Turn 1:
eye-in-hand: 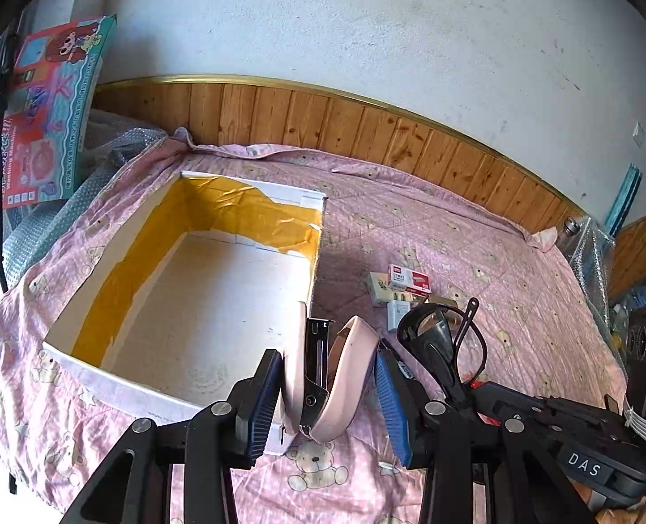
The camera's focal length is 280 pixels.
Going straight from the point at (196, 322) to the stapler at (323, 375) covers 10.6 in.
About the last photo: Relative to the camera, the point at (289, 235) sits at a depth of 16.8 in.
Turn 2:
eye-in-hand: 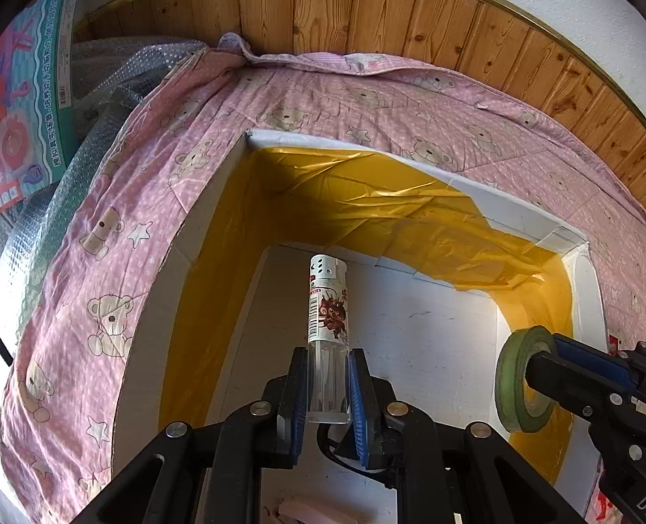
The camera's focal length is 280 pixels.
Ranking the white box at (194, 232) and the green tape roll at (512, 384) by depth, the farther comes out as the white box.
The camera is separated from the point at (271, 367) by 7.5 in.
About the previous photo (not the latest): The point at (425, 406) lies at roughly 3.0 in from the camera.
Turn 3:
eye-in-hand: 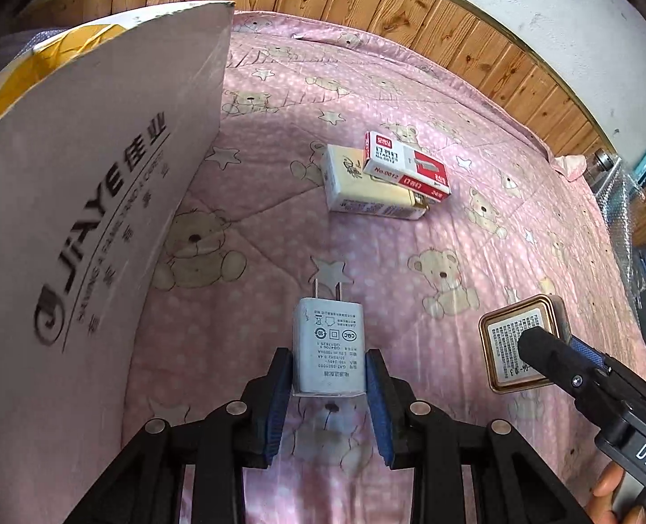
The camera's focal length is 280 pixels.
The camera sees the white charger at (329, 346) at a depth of 4.4 in.
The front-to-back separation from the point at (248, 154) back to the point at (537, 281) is 1.3 in.
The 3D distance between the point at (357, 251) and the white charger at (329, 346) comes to 3.5 in.
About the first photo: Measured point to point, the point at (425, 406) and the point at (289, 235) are 14.7 in apart.
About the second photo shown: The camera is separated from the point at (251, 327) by 8.0 in.
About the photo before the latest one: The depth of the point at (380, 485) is 6.0 in.
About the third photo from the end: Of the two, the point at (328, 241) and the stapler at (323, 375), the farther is the point at (328, 241).
